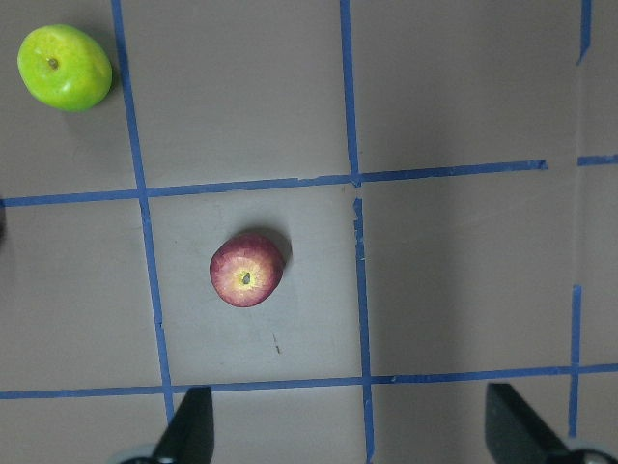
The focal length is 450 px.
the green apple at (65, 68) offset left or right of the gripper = left 25.1 centimeters
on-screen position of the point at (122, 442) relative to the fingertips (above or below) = below
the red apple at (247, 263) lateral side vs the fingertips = left
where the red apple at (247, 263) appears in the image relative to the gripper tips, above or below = above
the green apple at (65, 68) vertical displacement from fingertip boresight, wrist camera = up 18.5 centimeters
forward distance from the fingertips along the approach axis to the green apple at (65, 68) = 28.9 centimeters
